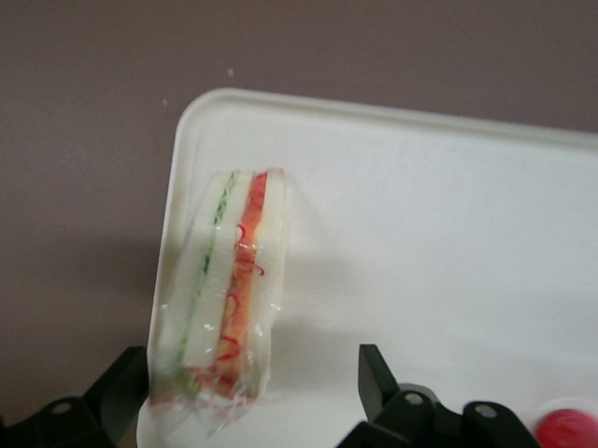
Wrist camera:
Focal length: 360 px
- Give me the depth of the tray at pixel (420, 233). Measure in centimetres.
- about 24.3 cm
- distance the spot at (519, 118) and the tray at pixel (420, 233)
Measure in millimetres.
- about 103 mm
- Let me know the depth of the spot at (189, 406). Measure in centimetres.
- about 14.7 cm
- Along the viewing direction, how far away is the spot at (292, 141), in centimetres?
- about 24.8 cm
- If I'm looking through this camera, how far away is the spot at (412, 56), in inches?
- about 9.7 in
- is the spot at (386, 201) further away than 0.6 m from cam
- no
